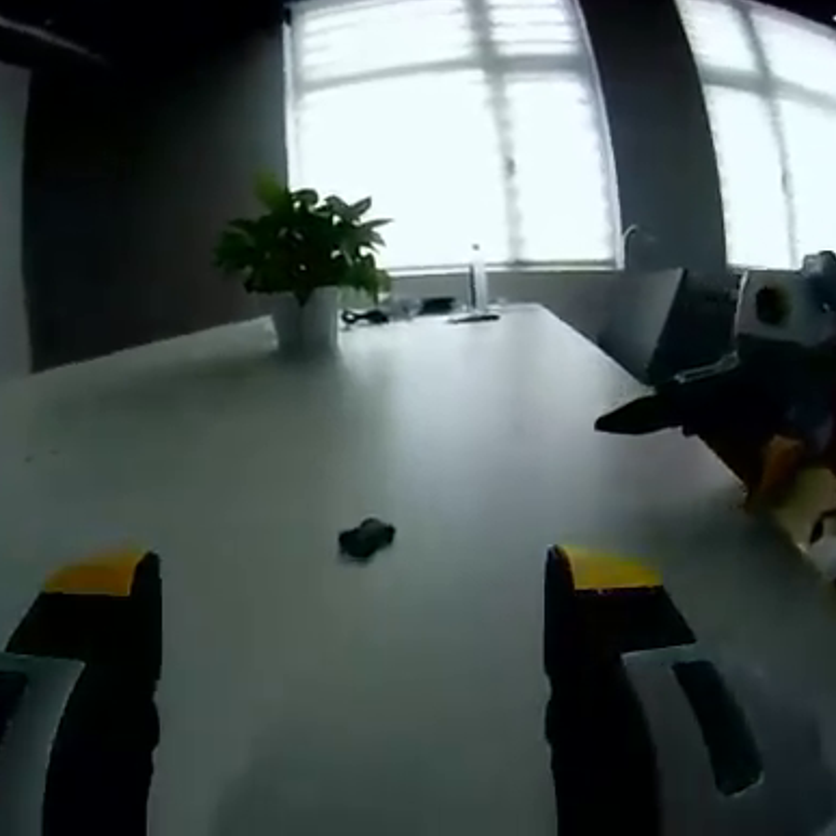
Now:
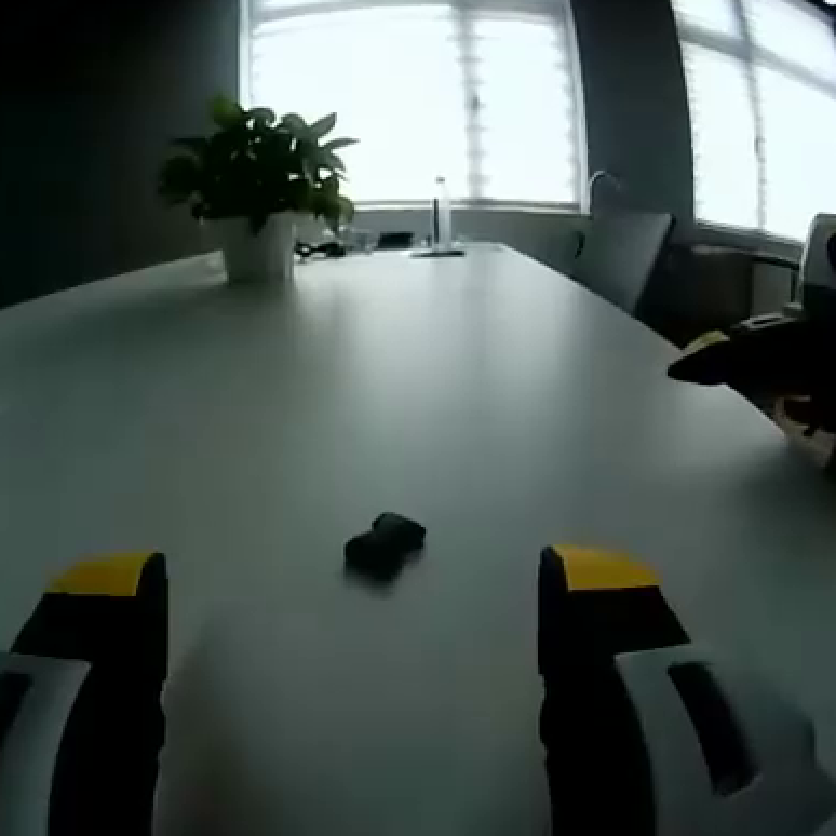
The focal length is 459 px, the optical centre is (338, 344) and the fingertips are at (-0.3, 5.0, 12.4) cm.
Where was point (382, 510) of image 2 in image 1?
[369, 517]
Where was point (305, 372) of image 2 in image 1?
[346, 424]
